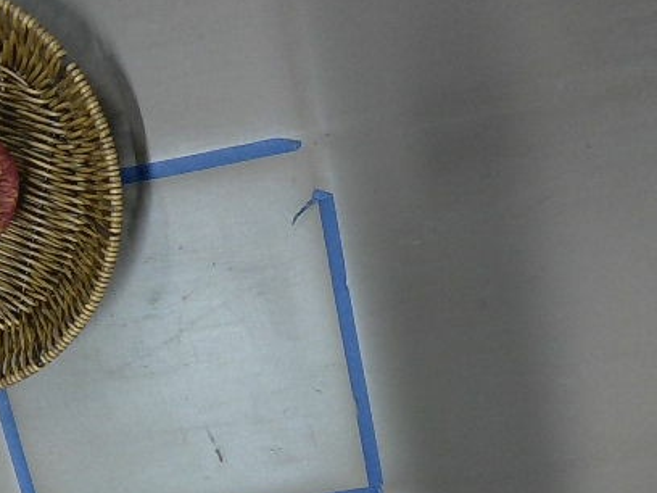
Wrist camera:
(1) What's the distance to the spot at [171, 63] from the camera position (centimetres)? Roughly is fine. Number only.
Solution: 45
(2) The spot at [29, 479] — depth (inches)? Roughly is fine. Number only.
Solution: 19
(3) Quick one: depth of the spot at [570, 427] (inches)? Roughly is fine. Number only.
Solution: 19
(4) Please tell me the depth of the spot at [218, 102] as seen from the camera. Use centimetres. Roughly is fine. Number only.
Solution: 45
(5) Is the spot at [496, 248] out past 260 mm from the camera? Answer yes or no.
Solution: Yes.
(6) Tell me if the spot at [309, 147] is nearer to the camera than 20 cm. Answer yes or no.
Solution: No.
